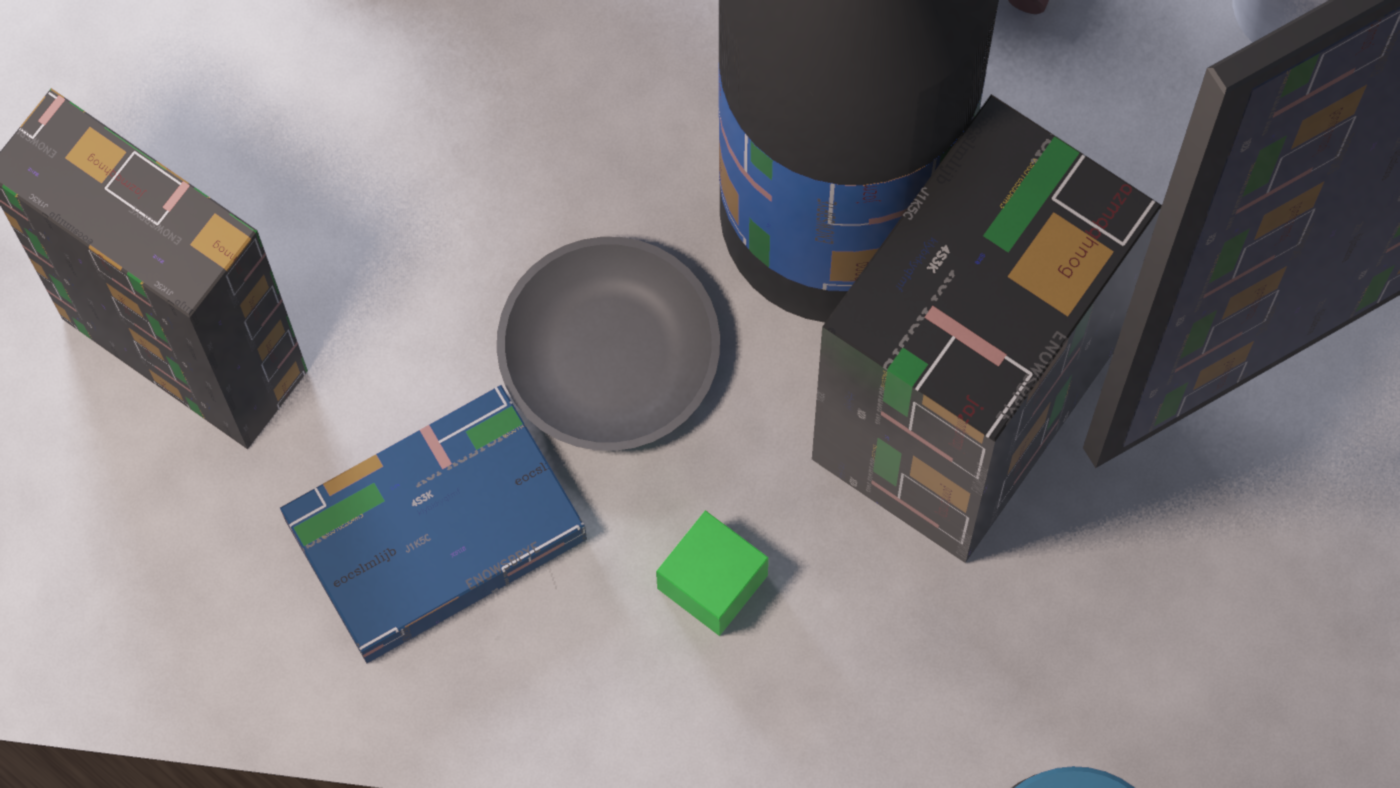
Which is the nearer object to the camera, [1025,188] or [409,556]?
[1025,188]

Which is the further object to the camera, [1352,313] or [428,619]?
[428,619]

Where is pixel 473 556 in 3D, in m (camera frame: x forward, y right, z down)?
(1.411, -0.080, 0.057)

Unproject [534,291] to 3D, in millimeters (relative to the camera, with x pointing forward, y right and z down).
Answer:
(1449, -60, -37)

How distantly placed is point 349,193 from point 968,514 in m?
0.268

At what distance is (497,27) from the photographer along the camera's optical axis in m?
1.489

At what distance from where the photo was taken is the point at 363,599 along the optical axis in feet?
4.618

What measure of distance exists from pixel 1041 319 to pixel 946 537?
15.4 cm

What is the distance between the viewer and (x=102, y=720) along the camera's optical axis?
1418 millimetres

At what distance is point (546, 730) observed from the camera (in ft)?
4.647

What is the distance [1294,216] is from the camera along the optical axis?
3.686 ft

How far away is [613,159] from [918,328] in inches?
8.93

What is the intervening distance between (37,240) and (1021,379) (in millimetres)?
334

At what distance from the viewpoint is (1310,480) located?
1.439 metres

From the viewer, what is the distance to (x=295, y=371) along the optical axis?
143.8cm

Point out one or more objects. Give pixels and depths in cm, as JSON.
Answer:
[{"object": "box", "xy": [978, 326], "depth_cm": 128.2}]

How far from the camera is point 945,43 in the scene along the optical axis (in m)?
1.226

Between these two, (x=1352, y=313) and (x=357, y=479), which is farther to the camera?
(x=357, y=479)
